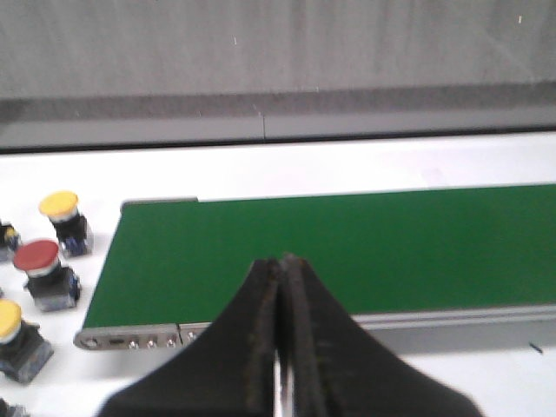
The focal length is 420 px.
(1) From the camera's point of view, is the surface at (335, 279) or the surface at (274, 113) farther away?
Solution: the surface at (274, 113)
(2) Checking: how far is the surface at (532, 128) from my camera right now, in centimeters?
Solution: 65.3 centimeters
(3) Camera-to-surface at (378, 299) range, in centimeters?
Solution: 35.1 centimeters
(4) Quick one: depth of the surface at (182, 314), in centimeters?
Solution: 34.2 centimeters
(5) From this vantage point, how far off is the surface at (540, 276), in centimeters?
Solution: 36.5 centimeters
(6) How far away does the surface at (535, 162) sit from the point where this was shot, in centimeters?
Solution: 60.3 centimeters
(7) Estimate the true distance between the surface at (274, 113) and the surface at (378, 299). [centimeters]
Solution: 33.8 centimeters
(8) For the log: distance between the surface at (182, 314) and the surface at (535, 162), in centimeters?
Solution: 52.8 centimeters
